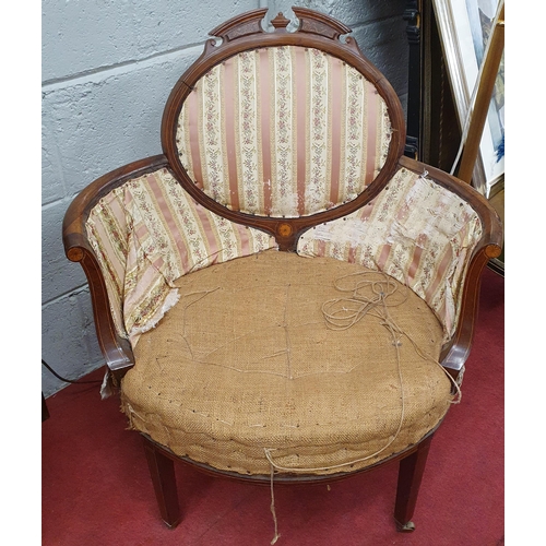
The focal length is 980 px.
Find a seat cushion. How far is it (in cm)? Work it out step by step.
Pixel: (285, 368)
Endpoints: (131, 371), (446, 375)
Apparent size = √((446 - 131)² + (375 - 371)²) = 315 px
Physical size ≈ 47.7 cm
Depth = focal length · physical size / apparent size = 980 · 47.7 / 315 = 148.4 cm
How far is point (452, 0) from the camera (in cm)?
182.8
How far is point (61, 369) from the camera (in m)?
1.961
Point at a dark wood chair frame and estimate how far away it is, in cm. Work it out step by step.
Pixel: (282, 230)
Endpoints: (264, 12), (295, 479)
Apparent size = √((295 - 264)² + (479 - 12)²) = 468 px
Physical size ≈ 77.9 cm
Depth = focal length · physical size / apparent size = 980 · 77.9 / 468 = 163.1 cm
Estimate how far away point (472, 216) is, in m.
1.552
